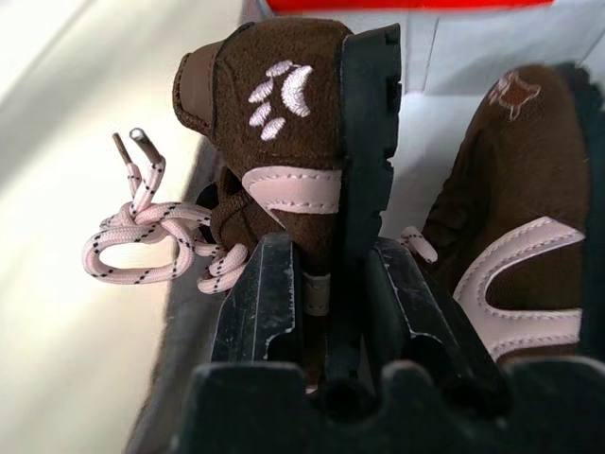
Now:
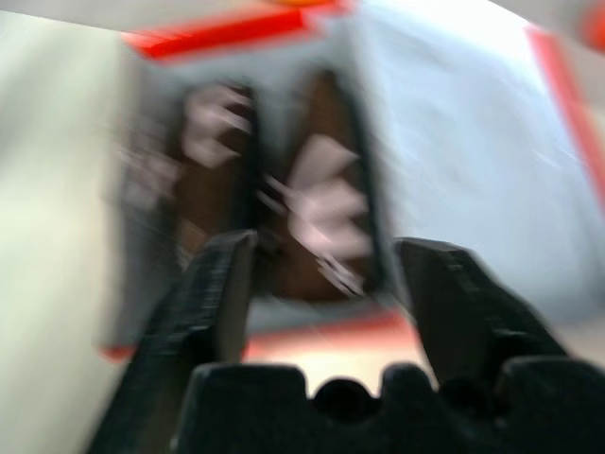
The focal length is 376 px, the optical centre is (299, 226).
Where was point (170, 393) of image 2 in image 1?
on the gripper
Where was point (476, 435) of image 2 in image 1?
on the gripper
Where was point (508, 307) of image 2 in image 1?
on the gripper
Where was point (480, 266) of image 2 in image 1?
on the gripper
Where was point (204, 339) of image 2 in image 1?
on the gripper
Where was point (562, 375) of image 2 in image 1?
on the gripper
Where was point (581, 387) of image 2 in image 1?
on the gripper
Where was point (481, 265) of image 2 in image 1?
on the gripper
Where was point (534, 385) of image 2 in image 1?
on the gripper
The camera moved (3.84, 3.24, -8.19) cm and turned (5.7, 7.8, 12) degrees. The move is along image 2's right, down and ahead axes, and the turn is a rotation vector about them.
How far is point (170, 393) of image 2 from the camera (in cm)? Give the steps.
Same point in image 1: it moves with the camera, so can't triangulate
Depth by eye ≈ 6.4 cm
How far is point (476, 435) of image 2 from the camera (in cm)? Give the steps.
Same point in image 1: it moves with the camera, so can't triangulate
Depth by eye ≈ 5.1 cm
